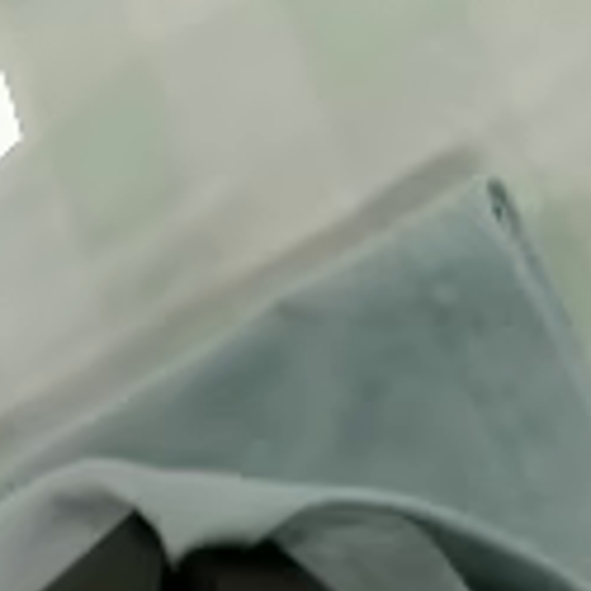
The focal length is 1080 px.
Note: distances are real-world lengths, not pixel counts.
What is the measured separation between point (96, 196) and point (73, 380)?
0.171 ft

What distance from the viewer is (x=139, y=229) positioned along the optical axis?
291 millimetres

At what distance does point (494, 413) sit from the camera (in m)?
0.233

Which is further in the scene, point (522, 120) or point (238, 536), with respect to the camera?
point (522, 120)

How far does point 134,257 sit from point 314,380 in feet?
0.224

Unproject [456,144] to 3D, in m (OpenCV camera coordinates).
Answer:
(0.036, -0.034, 0.249)

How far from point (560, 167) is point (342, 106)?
2.20 inches

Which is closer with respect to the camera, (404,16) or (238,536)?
(238,536)

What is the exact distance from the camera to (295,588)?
5.89 inches

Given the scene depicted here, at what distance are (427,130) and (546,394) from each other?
0.066 meters

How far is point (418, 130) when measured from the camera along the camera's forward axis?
10.00 inches

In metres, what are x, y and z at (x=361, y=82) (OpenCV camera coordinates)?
(0.016, -0.051, 0.263)

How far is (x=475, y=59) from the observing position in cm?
24.9

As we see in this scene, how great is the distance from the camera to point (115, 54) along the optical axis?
30.2cm

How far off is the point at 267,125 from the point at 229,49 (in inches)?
0.98

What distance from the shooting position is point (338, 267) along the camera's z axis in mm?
254

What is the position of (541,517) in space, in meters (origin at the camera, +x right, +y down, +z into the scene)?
(0.049, 0.045, 0.226)

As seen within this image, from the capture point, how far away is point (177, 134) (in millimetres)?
288

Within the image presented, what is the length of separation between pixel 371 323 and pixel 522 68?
0.211ft

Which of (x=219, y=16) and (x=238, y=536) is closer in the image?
(x=238, y=536)

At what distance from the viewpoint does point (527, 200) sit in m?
0.241
